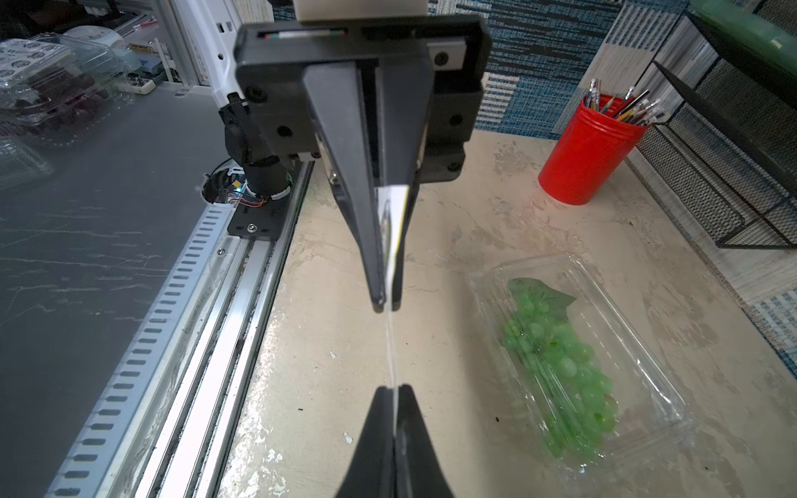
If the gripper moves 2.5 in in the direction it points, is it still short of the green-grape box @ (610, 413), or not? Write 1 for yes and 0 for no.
1
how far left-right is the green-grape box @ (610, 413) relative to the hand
217 mm to the right.
